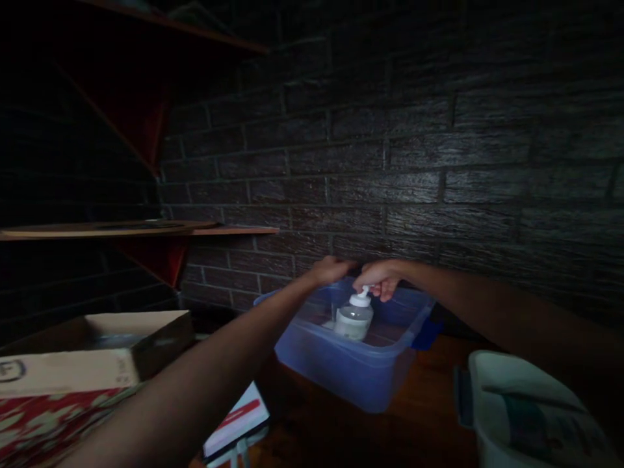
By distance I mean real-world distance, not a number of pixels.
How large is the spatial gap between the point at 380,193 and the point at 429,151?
17.3 centimetres

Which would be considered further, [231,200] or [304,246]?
[231,200]

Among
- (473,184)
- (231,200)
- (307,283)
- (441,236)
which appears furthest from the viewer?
(231,200)

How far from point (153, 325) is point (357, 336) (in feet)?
2.252

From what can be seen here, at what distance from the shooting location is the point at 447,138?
397mm

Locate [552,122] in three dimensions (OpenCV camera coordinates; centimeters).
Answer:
(44.5, -28.6, 27.4)

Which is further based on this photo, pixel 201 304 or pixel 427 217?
pixel 201 304

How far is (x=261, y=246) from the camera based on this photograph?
0.819 metres

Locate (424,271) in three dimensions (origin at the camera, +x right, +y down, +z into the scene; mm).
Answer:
(145, 67, 241)

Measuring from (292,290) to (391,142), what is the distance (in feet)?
1.602

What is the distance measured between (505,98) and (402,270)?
0.497 metres

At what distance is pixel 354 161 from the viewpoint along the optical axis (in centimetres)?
54.4

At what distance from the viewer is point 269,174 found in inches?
28.39

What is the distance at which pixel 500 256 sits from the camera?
0.368 metres

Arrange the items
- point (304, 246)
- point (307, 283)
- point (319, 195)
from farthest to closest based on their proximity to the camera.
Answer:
1. point (304, 246)
2. point (319, 195)
3. point (307, 283)

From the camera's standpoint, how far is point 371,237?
1.833ft

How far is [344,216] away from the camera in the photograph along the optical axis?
0.598 metres

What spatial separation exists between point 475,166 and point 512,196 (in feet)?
0.391

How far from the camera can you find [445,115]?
0.389m

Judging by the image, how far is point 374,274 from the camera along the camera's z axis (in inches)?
13.28

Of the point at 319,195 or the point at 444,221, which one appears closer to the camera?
the point at 444,221

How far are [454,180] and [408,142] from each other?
0.166m

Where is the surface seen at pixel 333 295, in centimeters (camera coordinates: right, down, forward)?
(6.3, 23.9, 60.5)
